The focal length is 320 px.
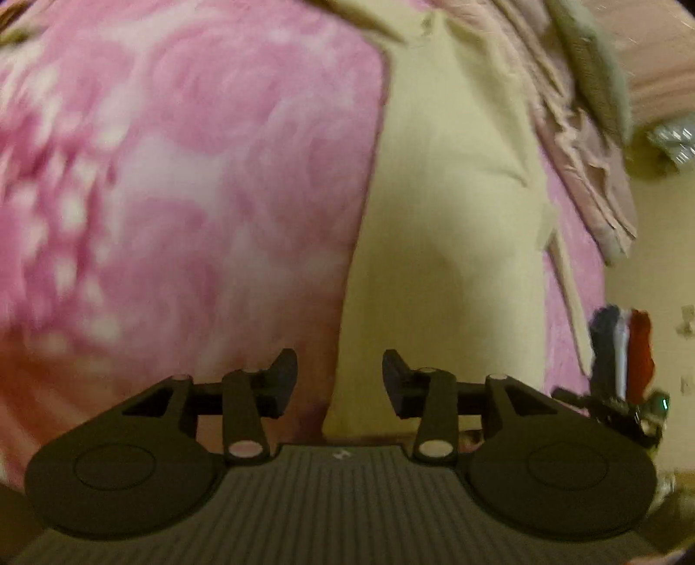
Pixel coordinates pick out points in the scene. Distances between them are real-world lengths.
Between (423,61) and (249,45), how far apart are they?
0.205 metres

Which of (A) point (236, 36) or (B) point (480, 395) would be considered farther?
(A) point (236, 36)

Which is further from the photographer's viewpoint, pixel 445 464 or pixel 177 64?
pixel 177 64

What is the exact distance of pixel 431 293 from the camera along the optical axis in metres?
0.238

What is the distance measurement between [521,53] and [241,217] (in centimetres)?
64.4

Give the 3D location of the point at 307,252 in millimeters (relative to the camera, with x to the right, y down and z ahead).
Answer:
(-22, -20, 186)

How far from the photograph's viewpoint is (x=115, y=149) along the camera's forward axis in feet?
0.397

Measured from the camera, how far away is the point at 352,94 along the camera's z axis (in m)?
0.224

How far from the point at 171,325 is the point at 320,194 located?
116 mm

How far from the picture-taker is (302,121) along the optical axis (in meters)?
0.193

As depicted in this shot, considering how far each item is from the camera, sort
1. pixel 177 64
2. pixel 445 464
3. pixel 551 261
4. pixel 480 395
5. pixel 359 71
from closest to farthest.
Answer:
pixel 445 464
pixel 480 395
pixel 177 64
pixel 359 71
pixel 551 261

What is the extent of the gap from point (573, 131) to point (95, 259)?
0.857m

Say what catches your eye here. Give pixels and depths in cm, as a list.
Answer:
- pink rose-patterned blanket (173, 195): 14.0 cm
- rumpled pinkish quilt (577, 121): 54.5 cm
- pale yellow garment (447, 217): 26.2 cm

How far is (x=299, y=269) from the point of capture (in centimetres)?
18.2

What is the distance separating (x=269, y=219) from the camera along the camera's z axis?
0.566ft

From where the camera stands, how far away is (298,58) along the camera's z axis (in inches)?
7.71

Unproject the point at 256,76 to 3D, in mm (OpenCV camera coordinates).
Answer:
(-59, -137, 174)

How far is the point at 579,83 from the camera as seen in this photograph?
49.9 cm
